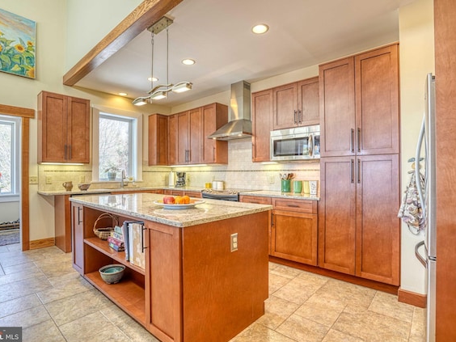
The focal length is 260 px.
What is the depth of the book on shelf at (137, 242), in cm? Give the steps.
Edge pixels: (136, 222), (137, 266)
True span ≈ 34.3 cm
Span in pixels = √((137 - 136)² + (266 - 222)²) = 44 px
Depth = focal length · true span / span in pixels = 260 · 34.3 / 44 = 202.7 cm
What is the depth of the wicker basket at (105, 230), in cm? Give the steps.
Edge pixels: (112, 214), (97, 236)
True span ≈ 29.2 cm
Span in pixels = √((112 - 97)² + (236 - 214)²) = 27 px
Depth = focal length · true span / span in pixels = 260 · 29.2 / 27 = 281.2 cm
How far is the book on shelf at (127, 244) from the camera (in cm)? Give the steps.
Edge pixels: (141, 221), (126, 260)
True span ≈ 33.9 cm
Span in pixels = √((141 - 126)² + (260 - 221)²) = 42 px
Depth = focal length · true span / span in pixels = 260 · 33.9 / 42 = 209.9 cm
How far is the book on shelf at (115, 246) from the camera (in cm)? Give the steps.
Edge pixels: (108, 244), (124, 248)
True span ≈ 14.9 cm
Span in pixels = √((124 - 108)² + (248 - 244)²) = 16 px
Depth = focal length · true span / span in pixels = 260 · 14.9 / 16 = 242.1 cm
